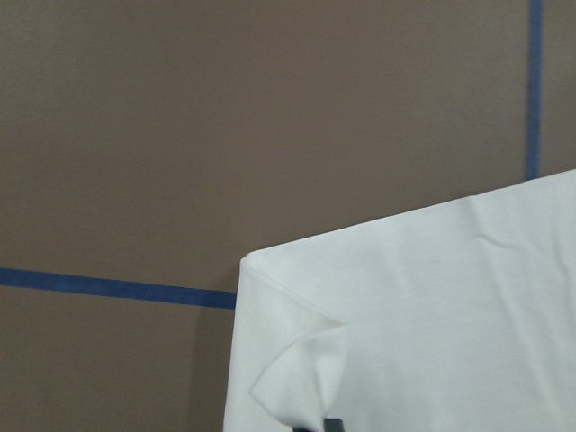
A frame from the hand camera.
In camera coordinates, point (x=90, y=329) has a depth of 22.6 centimeters.
distance from point (x=57, y=25) to point (x=479, y=74) is roughly 27.0 centimeters
The distance of point (x=90, y=329) from point (x=160, y=190) is about 8.5 centimeters.
Point (x=160, y=190) appears at a camera distance of 24.4 centimeters.
The range from the camera to point (x=472, y=81) is 27.3 centimeters.
Point (x=57, y=25) is at a depth of 25.8 centimeters.
The vector from point (x=238, y=74) to point (x=472, y=81) has a length of 15.2 centimeters.
The distance from the camera to point (x=479, y=74) is 27.5 centimeters.
